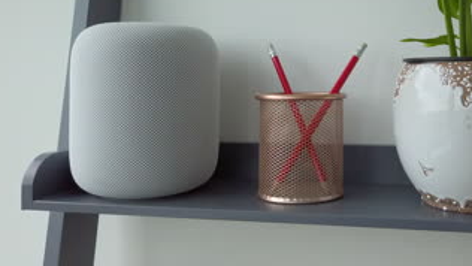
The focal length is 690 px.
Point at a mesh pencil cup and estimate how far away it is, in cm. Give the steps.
Location: (300, 147)
Opposite edges: (300, 202), (302, 93)
Span in pixels = sqrt((302 - 300)**2 + (202 - 93)**2) = 109 px
Actual span ~ 10.7 cm
Depth = focal length * actual span / span in pixels = 690 * 10.7 / 109 = 67.7 cm
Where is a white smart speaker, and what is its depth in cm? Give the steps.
Location: (142, 109)
Opposite edges: (136, 198), (148, 23)
Span in pixels = sqrt((148 - 136)**2 + (198 - 23)**2) = 175 px
Actual span ~ 17.0 cm
Depth = focal length * actual span / span in pixels = 690 * 17.0 / 175 = 67.0 cm
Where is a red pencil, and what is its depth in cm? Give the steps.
Location: (320, 115)
Opposite edges: (280, 181), (365, 44)
Span in pixels = sqrt((365 - 280)**2 + (181 - 44)**2) = 161 px
Actual span ~ 15.8 cm
Depth = focal length * actual span / span in pixels = 690 * 15.8 / 161 = 67.7 cm
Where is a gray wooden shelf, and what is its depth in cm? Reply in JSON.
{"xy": [359, 202], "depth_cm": 66.9}
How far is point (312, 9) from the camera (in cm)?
78.7
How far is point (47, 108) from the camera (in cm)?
85.3
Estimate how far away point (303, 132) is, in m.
0.677
